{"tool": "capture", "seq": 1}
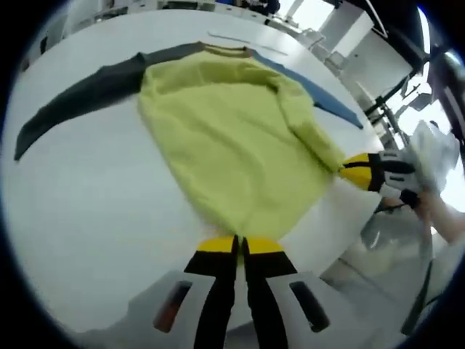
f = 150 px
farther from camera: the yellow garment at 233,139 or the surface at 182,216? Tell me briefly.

Probably the yellow garment at 233,139.

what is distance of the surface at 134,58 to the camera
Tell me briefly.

That's 176 millimeters.

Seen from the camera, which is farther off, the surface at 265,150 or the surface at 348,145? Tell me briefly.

The surface at 348,145 is more distant.

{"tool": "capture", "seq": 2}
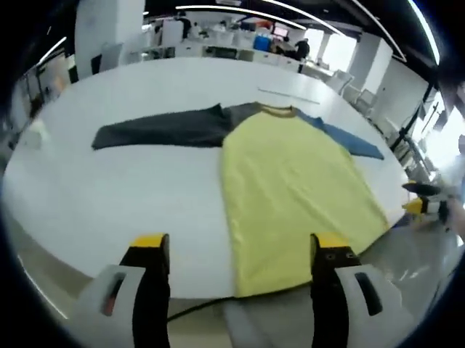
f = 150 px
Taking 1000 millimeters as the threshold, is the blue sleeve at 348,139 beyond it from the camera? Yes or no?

No.

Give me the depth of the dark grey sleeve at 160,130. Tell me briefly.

Roughly 279 millimeters.

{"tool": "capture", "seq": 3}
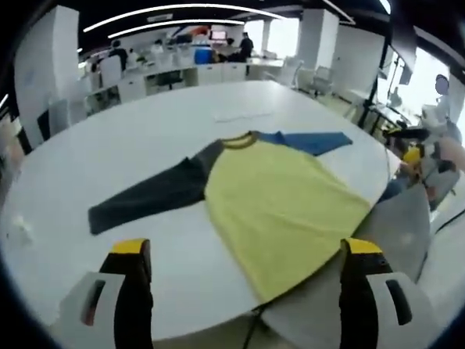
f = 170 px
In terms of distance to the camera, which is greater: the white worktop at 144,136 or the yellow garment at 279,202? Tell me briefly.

My answer is the white worktop.

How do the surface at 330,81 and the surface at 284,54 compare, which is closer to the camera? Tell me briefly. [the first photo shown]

Going with the surface at 284,54.

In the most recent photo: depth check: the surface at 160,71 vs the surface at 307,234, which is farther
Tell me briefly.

It's the surface at 160,71.

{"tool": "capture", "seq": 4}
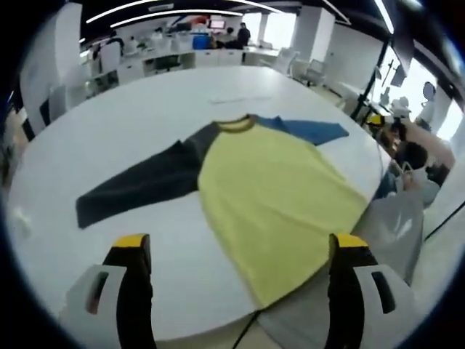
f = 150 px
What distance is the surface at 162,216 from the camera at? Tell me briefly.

The surface at 162,216 sits about 243 millimeters away.

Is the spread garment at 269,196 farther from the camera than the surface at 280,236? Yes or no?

Yes.

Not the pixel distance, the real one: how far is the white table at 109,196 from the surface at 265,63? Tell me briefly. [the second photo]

I'd say 2541 millimeters.

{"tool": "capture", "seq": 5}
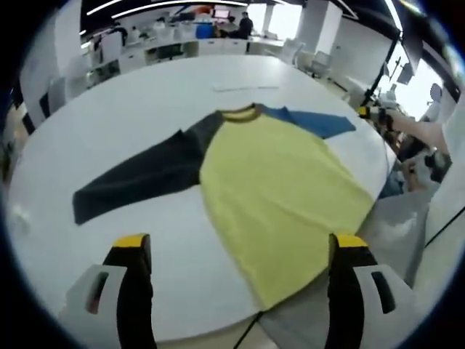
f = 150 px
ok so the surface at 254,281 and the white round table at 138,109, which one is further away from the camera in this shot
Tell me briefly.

My answer is the white round table at 138,109.

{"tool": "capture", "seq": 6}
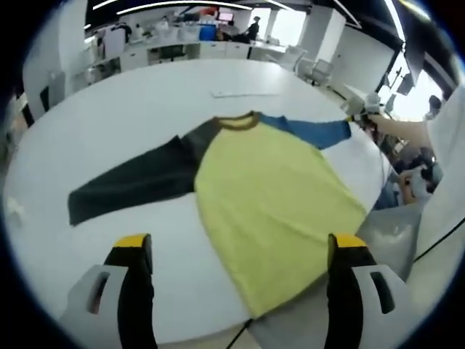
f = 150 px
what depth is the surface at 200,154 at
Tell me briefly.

Somewhere near 318 millimeters.

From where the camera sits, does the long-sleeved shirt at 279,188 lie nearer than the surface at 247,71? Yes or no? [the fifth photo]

Yes.

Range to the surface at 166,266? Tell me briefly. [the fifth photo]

Roughly 179 millimeters from the viewpoint.

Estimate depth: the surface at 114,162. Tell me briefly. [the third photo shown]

It's about 439 millimeters away.

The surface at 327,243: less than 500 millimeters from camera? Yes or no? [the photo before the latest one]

Yes.

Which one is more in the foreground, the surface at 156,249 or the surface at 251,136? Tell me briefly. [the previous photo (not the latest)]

Closer: the surface at 156,249

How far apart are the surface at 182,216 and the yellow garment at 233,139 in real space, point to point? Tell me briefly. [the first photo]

Looks like 99 millimeters.

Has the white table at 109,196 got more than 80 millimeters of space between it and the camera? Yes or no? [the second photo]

Yes.

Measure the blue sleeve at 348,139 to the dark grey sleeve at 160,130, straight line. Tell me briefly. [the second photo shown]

Somewhere around 555 millimeters.

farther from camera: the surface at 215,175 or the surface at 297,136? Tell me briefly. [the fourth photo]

The surface at 297,136 is more distant.

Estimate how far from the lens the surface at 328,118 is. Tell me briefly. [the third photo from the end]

The depth is 604 millimeters.

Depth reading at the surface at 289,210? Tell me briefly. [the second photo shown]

The camera is 220 millimeters from the surface at 289,210.

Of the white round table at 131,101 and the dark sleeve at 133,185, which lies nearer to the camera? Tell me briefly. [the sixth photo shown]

The dark sleeve is closer.

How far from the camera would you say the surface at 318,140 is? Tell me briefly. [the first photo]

Somewhere near 199 millimeters.

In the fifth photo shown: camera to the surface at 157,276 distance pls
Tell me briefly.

166 millimeters, roughly.

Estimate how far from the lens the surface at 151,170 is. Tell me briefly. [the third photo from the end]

It's roughly 297 millimeters from the lens.

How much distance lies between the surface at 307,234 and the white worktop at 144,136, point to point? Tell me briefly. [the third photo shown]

Around 605 millimeters, point to point.

